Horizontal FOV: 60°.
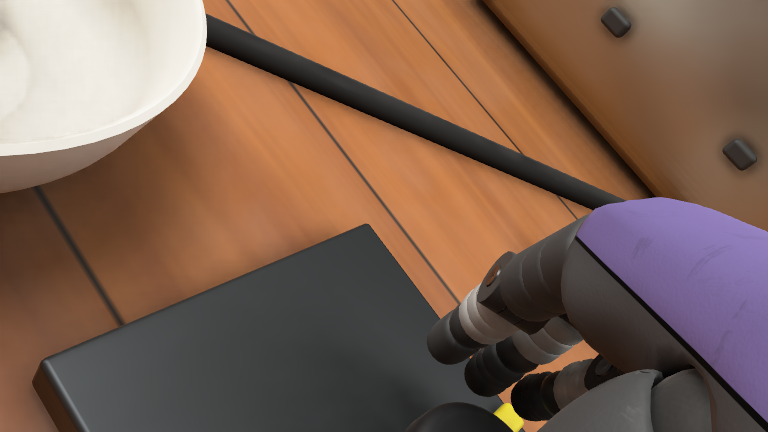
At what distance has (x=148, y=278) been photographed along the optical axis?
0.210 m

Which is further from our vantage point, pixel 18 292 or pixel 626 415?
pixel 18 292

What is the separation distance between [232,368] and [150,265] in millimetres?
47

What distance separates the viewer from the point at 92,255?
204 mm

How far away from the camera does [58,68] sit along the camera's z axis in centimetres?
22.7

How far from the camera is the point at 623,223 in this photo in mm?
112

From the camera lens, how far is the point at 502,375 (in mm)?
196

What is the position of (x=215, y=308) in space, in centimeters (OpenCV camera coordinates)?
(-5.1, 2.8, 20.0)

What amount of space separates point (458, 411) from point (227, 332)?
0.235 ft

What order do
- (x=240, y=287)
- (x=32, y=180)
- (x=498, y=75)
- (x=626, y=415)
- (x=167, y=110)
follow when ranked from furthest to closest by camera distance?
1. (x=498, y=75)
2. (x=167, y=110)
3. (x=240, y=287)
4. (x=32, y=180)
5. (x=626, y=415)

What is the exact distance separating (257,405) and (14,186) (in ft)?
0.287

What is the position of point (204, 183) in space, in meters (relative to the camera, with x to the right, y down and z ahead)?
(-0.066, -0.012, 0.246)

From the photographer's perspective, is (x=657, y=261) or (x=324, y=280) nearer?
(x=657, y=261)

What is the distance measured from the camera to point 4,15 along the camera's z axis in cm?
23.0

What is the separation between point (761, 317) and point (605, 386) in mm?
21

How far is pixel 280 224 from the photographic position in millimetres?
254

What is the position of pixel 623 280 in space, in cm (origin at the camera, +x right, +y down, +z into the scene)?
(3.6, 1.0, 10.1)

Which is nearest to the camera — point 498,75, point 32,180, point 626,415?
point 626,415

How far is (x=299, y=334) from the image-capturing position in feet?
0.693

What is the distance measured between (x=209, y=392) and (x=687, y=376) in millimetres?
137

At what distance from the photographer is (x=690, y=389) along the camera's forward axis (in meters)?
0.077

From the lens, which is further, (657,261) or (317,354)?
(317,354)

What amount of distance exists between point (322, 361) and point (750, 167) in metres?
0.310
